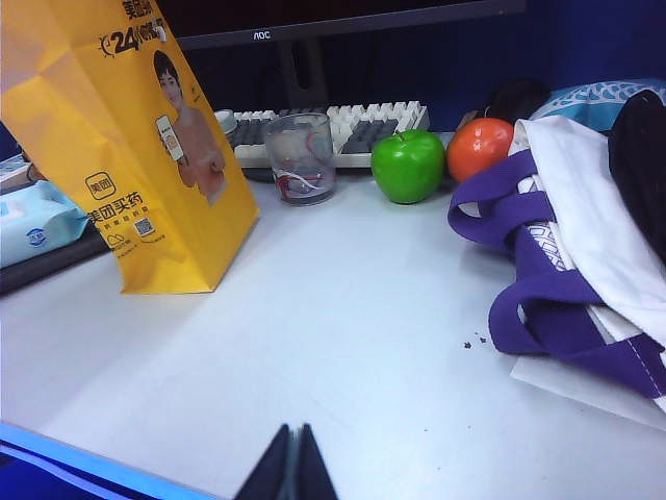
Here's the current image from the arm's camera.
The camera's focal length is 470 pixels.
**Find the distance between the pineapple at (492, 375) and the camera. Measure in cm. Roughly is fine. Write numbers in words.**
Pineapple not found

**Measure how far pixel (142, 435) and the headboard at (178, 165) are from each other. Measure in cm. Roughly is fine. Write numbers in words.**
Not visible

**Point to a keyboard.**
(354, 120)

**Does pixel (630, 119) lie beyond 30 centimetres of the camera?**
Yes

